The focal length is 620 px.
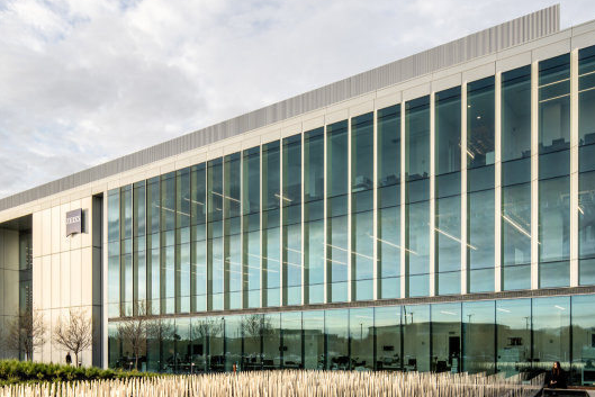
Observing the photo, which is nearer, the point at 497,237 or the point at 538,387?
the point at 538,387

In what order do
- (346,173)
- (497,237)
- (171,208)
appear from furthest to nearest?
(171,208) → (346,173) → (497,237)

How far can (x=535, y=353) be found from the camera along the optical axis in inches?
941

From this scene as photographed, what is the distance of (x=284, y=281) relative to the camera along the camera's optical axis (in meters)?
30.9

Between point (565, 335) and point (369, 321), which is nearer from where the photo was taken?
point (565, 335)

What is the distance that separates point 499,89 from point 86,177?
29.1m

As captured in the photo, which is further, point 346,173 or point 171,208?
point 171,208

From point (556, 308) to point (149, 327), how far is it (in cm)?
2195

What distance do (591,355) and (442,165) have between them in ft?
29.3

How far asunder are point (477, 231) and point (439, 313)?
12.1 feet

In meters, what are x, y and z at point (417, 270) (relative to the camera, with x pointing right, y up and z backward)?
(4.97, -3.05, -26.70)

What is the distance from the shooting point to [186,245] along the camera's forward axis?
116 ft

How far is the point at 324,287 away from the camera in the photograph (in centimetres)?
2946

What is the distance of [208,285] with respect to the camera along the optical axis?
34.1m

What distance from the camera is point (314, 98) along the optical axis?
31.6 metres

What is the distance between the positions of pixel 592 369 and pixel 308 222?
43.5 feet

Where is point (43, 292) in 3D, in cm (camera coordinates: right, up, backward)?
(-1851, -687, -4366)

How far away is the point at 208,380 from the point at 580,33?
1895 cm

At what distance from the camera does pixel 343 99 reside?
99.7 feet

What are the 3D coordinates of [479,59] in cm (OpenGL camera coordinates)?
(730, 563, -2648)

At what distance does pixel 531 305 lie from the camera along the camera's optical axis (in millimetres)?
24198

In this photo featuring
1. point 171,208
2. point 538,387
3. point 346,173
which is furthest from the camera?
point 171,208

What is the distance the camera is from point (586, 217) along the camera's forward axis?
2307 cm
